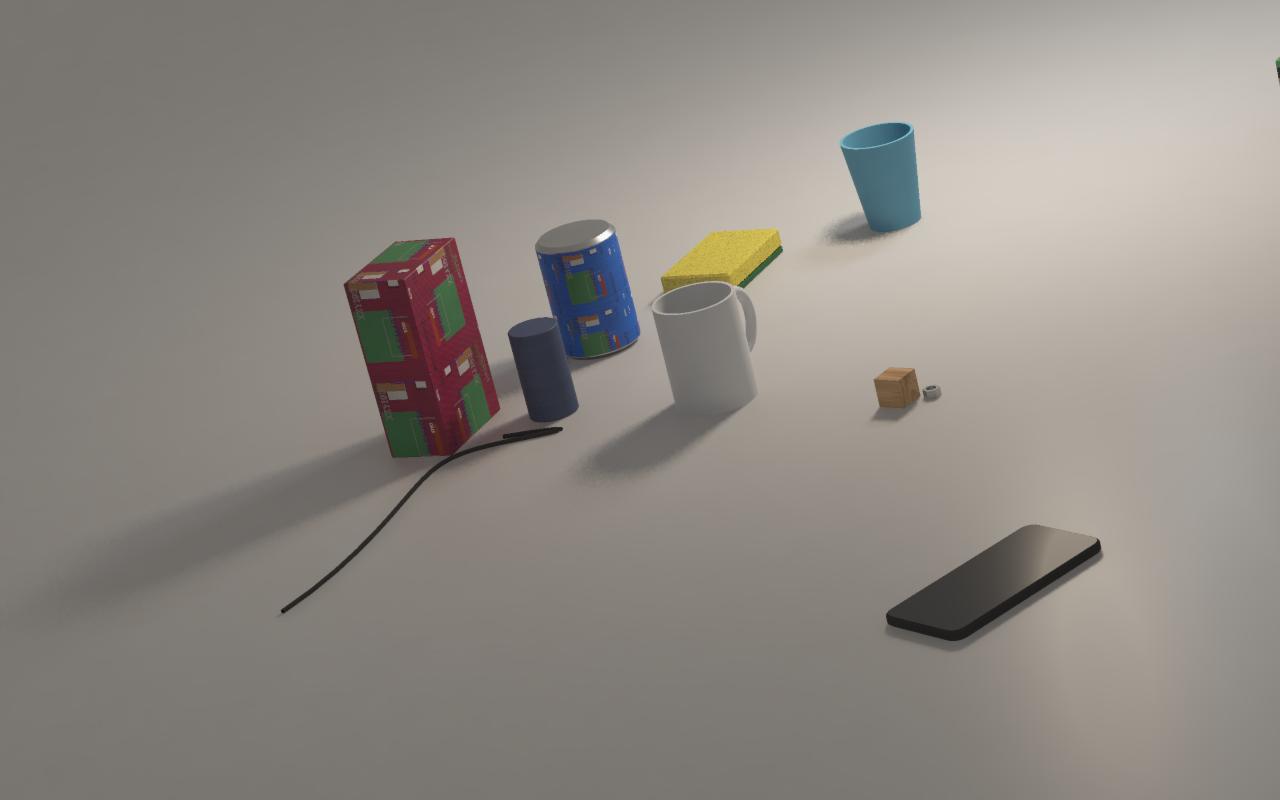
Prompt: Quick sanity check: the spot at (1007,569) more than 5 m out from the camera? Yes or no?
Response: No.

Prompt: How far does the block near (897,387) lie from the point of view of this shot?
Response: 2.91 m.

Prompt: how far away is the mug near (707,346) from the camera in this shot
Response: 2.98 m.

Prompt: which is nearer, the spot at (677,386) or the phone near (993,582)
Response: The phone near (993,582).

